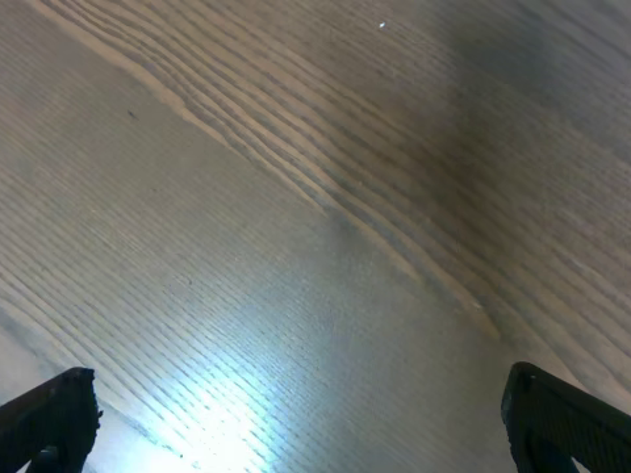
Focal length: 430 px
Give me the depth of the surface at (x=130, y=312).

Approximately 0.280 meters.

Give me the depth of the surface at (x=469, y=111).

Approximately 0.290 meters.

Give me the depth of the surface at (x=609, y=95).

Approximately 0.291 meters.

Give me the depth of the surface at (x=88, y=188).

Approximately 0.285 meters.

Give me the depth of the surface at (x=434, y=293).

Approximately 0.282 meters.

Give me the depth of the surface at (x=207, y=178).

Approximately 0.286 meters.

